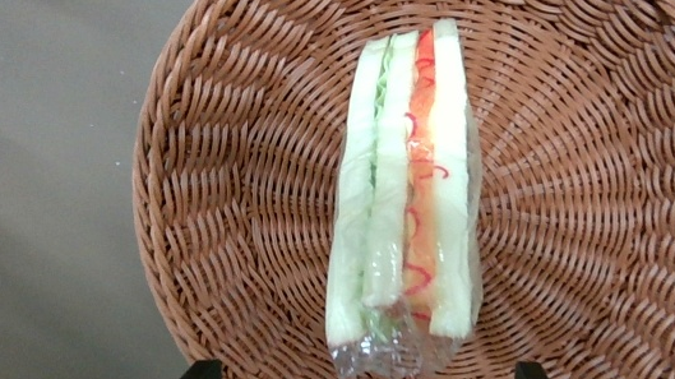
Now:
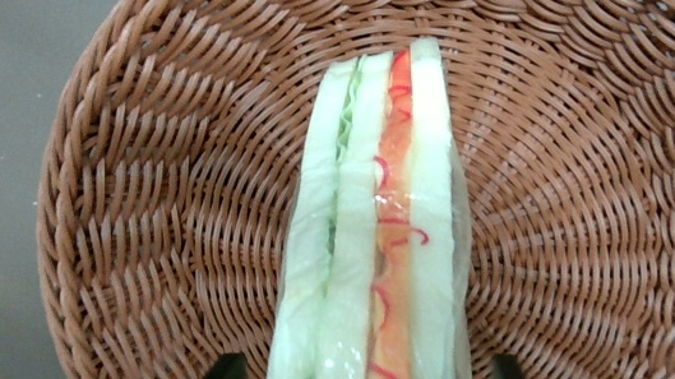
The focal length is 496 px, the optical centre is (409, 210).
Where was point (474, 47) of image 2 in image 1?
[486, 27]
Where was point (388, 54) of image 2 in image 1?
[414, 33]
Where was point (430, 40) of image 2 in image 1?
[449, 21]
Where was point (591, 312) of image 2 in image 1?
[585, 251]
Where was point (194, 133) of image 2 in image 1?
[252, 101]
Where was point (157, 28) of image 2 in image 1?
[230, 14]
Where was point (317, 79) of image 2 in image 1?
[355, 55]
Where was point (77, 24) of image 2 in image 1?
[153, 12]
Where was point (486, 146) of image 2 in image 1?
[496, 109]
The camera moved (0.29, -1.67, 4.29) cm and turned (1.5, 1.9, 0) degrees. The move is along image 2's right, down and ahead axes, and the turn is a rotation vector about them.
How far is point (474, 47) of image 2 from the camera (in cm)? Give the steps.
Same point in image 1: (486, 27)
Lens distortion: small
With the camera's turn undone = (486, 27) rotated by (-1.5, -1.9, 0) degrees = (469, 42)
Shift in x = 469 - 474 = -5 px, too small to triangulate
Depth ~ 20.9 cm
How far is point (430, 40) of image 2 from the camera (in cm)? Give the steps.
Same point in image 1: (449, 21)
Lens distortion: small
With the camera's turn undone = (449, 21) rotated by (-1.5, -1.9, 0) degrees = (432, 36)
Shift in y = 36 - 40 = -4 px, too small to triangulate
Depth ~ 18.2 cm
